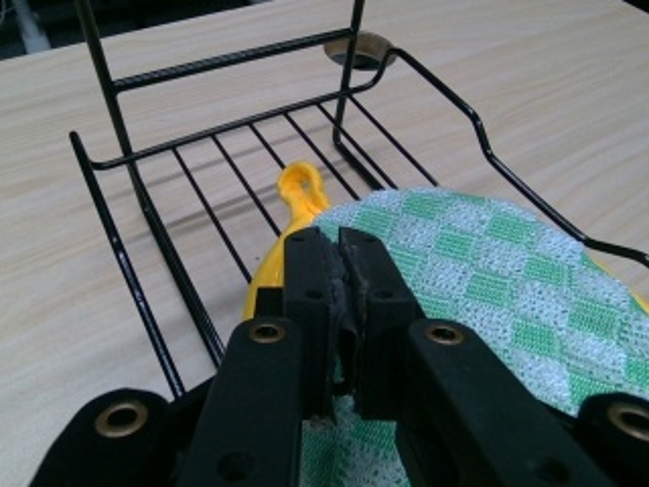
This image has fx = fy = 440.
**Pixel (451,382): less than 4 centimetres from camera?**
no

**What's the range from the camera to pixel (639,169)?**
roughly 25.2 centimetres

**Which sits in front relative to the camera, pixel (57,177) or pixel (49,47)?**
pixel (57,177)

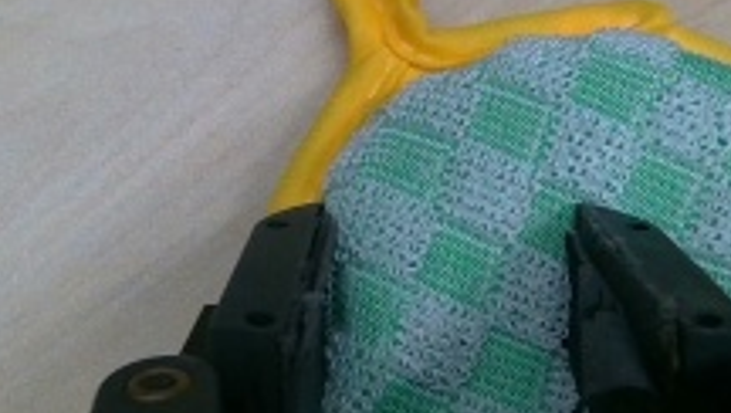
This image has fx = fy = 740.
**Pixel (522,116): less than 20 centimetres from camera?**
yes

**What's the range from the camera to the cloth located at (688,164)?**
roughly 10.7 centimetres

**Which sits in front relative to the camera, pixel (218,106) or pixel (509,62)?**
pixel (509,62)

